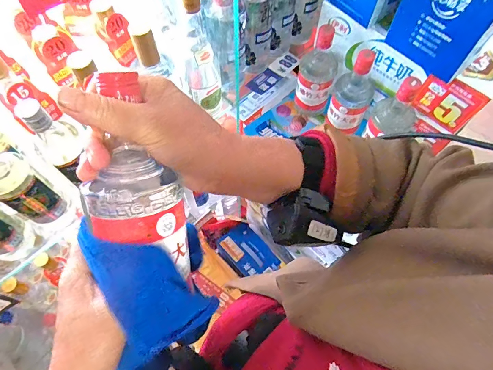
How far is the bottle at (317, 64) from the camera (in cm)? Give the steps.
Opposite edges: (333, 27), (301, 114)
Actual size ≈ 19.5 cm
Apparent size = √((333 - 301)² + (114 - 27)²) = 93 px
Focal length ≈ 330 px
Depth = focal length · actual size / apparent size = 330 · 19.5 / 93 = 69.2 cm
